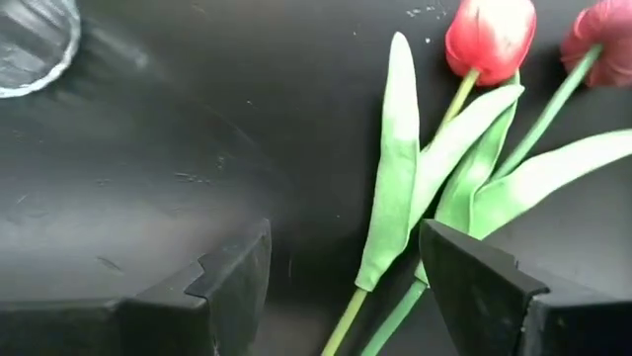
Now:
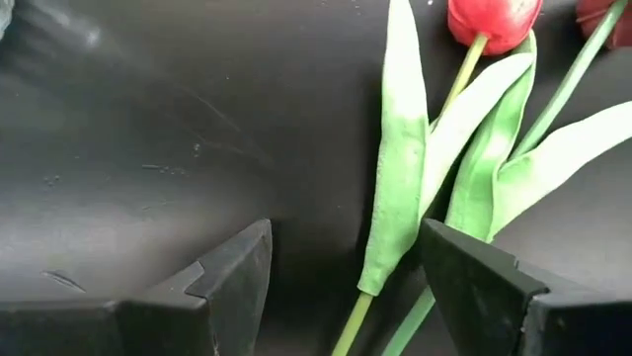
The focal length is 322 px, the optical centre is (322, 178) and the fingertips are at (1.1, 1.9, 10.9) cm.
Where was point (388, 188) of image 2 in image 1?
[384, 200]
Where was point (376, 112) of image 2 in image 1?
[377, 132]
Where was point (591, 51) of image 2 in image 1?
[565, 89]
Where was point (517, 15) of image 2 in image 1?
[505, 53]
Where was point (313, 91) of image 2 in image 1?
[321, 113]
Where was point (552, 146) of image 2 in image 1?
[525, 173]
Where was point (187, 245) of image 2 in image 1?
[209, 240]
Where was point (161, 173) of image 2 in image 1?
[189, 180]
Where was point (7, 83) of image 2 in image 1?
[68, 99]
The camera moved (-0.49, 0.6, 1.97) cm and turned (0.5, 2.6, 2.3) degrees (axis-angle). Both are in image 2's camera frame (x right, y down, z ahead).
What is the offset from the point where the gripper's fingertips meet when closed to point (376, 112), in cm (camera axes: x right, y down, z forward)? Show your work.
Same point in image 1: (377, 132)
Lens distortion: small
Without the rotation = (377, 132) rotated by (-0.5, -2.6, -2.3) degrees = (360, 133)
Parallax in y = 133 − 112 = 21 px
Pixels from centre = 133 − 178 = -45 px
Depth = (focal length × move down − pixels from centre × move ahead) / parallax = (322 × 0.6 − (-45) × 1.97) / 21 = (193.2 − (-88.65)) / 21 = 281.85 / 21 = 13.4 cm
Right of the camera = (x − centre x) × depth / focal length = (376 − 322) × 13.4 / 322 = 2.2 cm
Down from the camera = (y − centre y) × depth / focal length = (112 − 178) × 13.4 / 322 = -2.7 cm
Offset = (right, down, depth) − fingertips = (2.2, -2.7, 13.4) − (1.1, 1.9, 10.9) = (1.1, -4.6, 2.5) cm
If I closed now, would that point be between the fingertips? no
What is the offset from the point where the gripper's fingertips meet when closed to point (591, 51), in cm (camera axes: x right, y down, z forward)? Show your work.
Same point in image 1: (565, 89)
Lens distortion: small
Without the rotation = (565, 89) rotated by (-0.5, -2.6, -2.3) degrees = (539, 86)
Parallax in x = 539 − 591 = -52 px
Pixels from centre = 539 − 322 = 217 px
Depth = (focal length × move right − pixels from centre × move ahead) / parallax = (322 × (-0.49) − 217 × 1.97) / (-52) = (-157.78 − 427.49) / (-52) = -585.27 / (-52) = 11.3 cm
Right of the camera = (x − centre x) × depth / focal length = (591 − 322) × 11.3 / 322 = 9.4 cm
Down from the camera = (y − centre y) × depth / focal length = (51 − 178) × 11.3 / 322 = -4.5 cm
Offset = (right, down, depth) − fingertips = (9.4, -4.5, 11.3) − (1.1, 1.9, 10.9) = (8.3, -6.4, 0.4) cm
If I closed now, would that point be between the fingertips? no
